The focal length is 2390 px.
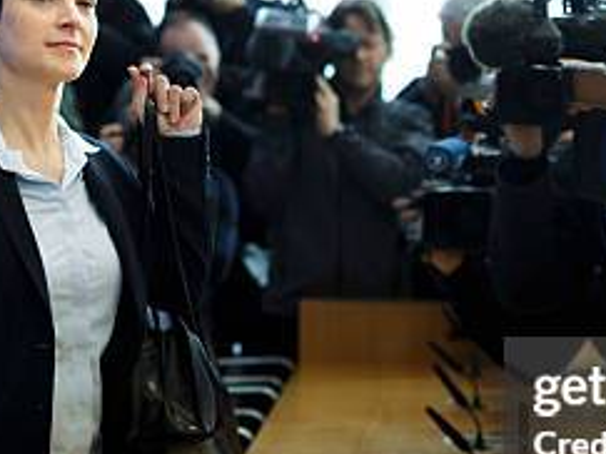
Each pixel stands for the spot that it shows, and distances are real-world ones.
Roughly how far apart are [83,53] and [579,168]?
0.77 meters

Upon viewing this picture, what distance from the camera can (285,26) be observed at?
655cm

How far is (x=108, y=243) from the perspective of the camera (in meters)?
3.08

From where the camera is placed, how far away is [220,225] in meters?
6.99

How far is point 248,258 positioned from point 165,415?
4.88 m

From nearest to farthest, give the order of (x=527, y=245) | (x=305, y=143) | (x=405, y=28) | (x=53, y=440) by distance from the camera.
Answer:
(x=53, y=440), (x=527, y=245), (x=305, y=143), (x=405, y=28)

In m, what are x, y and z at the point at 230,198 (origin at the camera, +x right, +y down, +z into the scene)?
(-0.21, -0.08, 7.05)

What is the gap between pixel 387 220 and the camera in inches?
288

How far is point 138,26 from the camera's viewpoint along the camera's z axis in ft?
22.3

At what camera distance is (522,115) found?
3779mm

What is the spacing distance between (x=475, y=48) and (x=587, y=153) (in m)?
1.25

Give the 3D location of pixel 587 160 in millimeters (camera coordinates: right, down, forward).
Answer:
(317, -74, 2652)

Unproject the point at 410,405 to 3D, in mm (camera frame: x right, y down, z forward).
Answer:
(283, 470, 6283)

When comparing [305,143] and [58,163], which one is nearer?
[58,163]

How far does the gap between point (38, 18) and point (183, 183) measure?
30cm

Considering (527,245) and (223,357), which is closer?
(527,245)

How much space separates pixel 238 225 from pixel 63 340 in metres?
4.58

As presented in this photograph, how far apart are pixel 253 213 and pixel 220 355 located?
0.78 m

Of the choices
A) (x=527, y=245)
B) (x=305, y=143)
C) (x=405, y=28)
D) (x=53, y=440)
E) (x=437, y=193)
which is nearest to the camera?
(x=53, y=440)

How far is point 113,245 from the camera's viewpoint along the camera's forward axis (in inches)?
121

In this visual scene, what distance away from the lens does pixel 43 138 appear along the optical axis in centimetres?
311

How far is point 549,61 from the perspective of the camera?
142 inches

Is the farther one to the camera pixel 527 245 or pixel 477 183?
pixel 477 183
